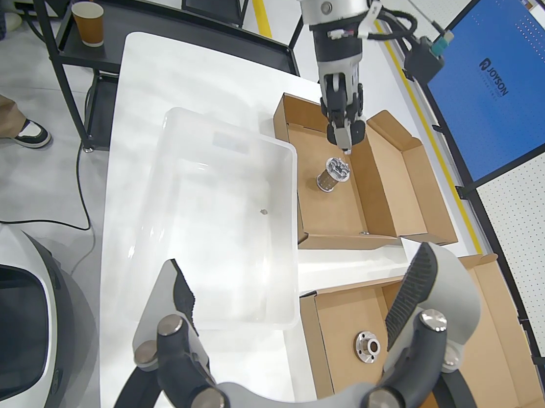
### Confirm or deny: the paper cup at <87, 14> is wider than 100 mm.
no

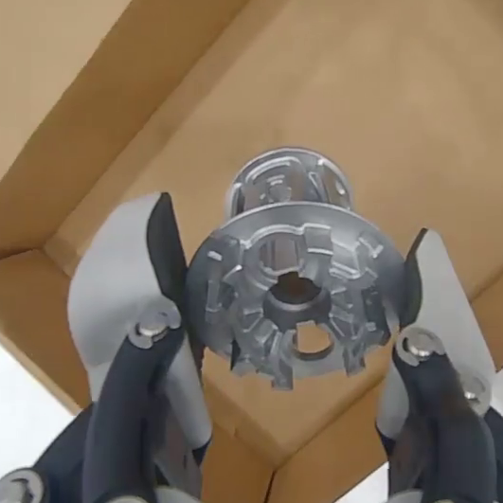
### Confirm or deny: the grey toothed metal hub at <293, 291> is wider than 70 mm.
no

